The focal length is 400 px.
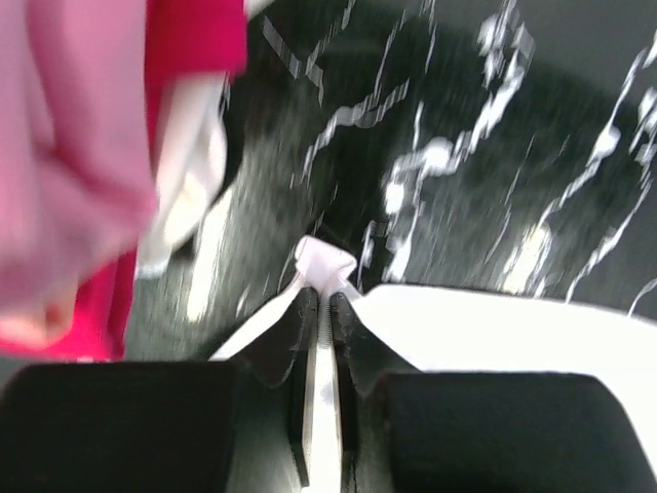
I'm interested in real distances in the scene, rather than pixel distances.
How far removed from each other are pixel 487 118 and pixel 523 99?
12mm

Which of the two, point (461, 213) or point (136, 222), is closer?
point (136, 222)

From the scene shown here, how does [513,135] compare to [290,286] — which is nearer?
[513,135]

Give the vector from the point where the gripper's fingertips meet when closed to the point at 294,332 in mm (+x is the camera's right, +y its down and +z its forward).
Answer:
(-7, 2, -47)

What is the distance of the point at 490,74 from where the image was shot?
12.5 centimetres

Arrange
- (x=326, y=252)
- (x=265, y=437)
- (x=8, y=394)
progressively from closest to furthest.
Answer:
(x=8, y=394)
(x=265, y=437)
(x=326, y=252)

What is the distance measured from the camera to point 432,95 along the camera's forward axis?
0.128 metres

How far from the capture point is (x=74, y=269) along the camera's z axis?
66 millimetres

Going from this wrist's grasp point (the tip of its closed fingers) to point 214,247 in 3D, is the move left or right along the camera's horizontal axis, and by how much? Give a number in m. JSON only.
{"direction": "left", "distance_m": 0.041}

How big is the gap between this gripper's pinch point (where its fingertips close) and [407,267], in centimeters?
3.4

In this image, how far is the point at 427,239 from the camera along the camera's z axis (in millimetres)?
147

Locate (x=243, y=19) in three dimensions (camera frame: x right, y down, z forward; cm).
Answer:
(-2.0, -5.3, 9.1)

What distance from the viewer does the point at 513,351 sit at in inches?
6.39

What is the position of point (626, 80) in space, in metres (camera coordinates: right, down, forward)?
(0.094, -0.054, 0.125)

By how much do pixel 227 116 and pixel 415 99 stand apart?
6.2 cm

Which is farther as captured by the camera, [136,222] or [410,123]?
[410,123]

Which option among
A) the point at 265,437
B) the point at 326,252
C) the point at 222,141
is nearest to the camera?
the point at 265,437

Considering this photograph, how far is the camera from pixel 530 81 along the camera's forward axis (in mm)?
126

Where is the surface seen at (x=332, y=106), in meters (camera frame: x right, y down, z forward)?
(0.001, -0.047, 0.130)

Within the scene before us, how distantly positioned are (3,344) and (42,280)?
5.6 centimetres

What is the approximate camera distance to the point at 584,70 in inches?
4.89

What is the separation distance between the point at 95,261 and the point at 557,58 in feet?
0.455

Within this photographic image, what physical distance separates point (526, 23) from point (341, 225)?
85mm

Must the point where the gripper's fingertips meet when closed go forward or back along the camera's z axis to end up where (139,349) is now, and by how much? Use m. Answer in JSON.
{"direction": "forward", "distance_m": 0.018}

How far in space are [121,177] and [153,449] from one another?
0.167 ft

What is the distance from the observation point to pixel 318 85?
127 millimetres

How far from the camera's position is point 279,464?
0.254ft
